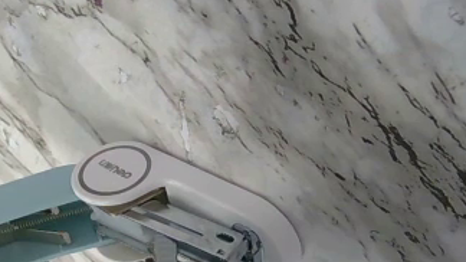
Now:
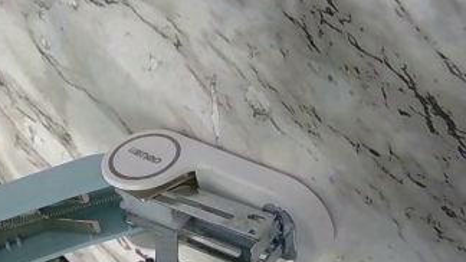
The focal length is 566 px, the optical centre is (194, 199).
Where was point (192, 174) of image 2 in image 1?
[162, 190]
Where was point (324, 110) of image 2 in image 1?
[290, 132]
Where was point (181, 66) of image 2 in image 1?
[151, 81]
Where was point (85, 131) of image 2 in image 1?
[59, 137]
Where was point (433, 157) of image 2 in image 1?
[396, 185]
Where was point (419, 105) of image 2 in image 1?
[381, 134]
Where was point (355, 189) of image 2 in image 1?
[322, 210]
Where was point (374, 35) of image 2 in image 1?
[337, 64]
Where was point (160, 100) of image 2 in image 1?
[130, 112]
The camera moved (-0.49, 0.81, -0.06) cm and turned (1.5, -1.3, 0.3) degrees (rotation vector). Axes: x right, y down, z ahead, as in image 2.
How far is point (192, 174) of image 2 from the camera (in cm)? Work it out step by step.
Same point in image 1: (162, 190)
Lens distortion: small
Corrected for the turn = (162, 190) rotated by (-1.5, 1.3, -0.3) degrees = (175, 205)
Parallax in y = 205 - 174 = 31 px
Pixels from centre = 205 - 199 = 6 px
Depth = (focal length * move down - pixels from centre * move ahead) / parallax = (566 * 0.81 - 6 * (-0.06)) / 31 = (458.46 - (-0.36)) / 31 = 458.82 / 31 = 14.8 cm
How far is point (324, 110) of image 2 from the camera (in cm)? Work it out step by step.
Same point in image 1: (290, 132)
Lens distortion: small
Corrected for the turn = (290, 132) rotated by (-1.5, 1.3, -0.3) degrees = (303, 146)
Parallax in y = 146 - 110 = 36 px
Pixels from centre = 146 - 199 = -53 px
Depth = (focal length * move down - pixels from centre * move ahead) / parallax = (566 * 0.81 - (-53) * (-0.06)) / 36 = (458.46 - 3.18) / 36 = 455.28 / 36 = 12.6 cm
